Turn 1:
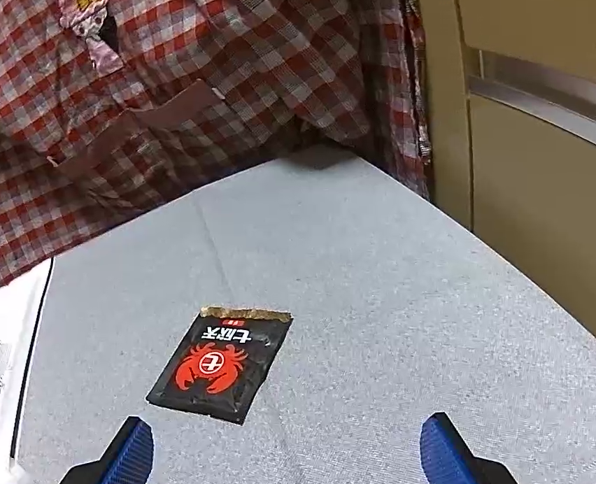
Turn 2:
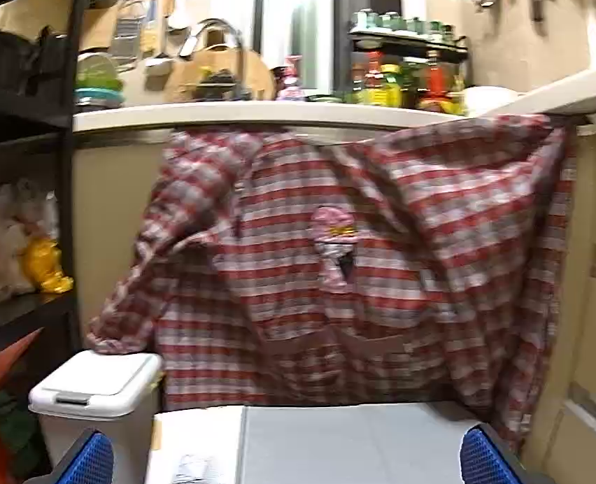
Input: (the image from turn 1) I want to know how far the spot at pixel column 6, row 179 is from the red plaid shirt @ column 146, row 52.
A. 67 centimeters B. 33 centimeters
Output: B. 33 centimeters
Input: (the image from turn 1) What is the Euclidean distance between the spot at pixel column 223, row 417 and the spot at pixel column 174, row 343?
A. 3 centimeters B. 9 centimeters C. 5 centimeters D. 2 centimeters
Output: B. 9 centimeters
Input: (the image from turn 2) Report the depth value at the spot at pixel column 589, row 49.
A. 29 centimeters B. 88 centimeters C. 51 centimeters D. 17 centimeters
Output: B. 88 centimeters
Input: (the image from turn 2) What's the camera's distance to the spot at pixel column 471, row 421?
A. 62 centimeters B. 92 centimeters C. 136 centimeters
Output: A. 62 centimeters
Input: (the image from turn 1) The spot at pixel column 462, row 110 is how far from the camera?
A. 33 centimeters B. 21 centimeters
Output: A. 33 centimeters
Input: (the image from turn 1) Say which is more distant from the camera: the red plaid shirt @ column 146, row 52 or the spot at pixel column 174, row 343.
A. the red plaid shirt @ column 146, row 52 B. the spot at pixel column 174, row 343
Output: A. the red plaid shirt @ column 146, row 52
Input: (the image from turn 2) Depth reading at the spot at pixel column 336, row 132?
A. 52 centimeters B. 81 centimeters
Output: B. 81 centimeters
